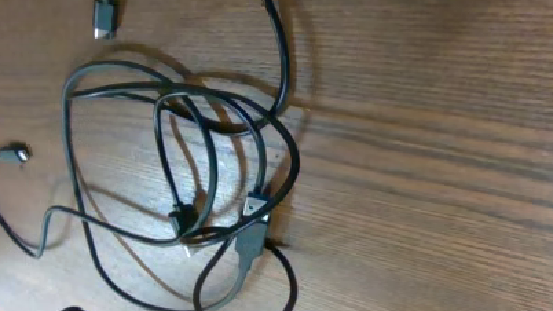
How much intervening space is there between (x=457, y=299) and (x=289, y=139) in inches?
3.84

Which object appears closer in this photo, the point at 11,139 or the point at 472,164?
the point at 472,164

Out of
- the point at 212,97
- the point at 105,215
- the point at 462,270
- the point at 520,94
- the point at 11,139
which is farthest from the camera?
the point at 11,139

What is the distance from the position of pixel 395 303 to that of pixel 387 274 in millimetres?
16

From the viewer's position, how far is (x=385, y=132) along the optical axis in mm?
171

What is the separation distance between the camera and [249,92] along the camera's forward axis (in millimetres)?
202

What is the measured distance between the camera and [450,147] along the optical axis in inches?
6.26

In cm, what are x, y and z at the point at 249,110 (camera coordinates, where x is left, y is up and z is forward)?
(1.2, 2.0, 20.6)

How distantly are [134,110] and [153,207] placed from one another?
0.204ft

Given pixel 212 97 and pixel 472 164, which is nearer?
pixel 472 164

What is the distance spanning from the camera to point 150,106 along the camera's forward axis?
244 mm

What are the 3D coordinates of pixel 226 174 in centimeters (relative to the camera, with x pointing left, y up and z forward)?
(2.5, -1.0, 23.1)

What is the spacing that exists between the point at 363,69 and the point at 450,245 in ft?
0.256

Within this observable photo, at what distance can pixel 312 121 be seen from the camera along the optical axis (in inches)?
7.45

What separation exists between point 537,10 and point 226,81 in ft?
0.420

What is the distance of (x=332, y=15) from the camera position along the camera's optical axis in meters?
0.166

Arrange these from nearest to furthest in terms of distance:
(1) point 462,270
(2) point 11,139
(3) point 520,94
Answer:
(3) point 520,94, (1) point 462,270, (2) point 11,139

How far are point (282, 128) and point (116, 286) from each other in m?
0.217

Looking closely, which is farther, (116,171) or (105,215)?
(105,215)

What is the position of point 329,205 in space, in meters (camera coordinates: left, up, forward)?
(-0.024, -0.023, 0.201)

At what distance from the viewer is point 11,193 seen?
1.271 ft

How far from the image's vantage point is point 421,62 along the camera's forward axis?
6.05 inches

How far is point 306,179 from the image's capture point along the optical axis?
203 millimetres
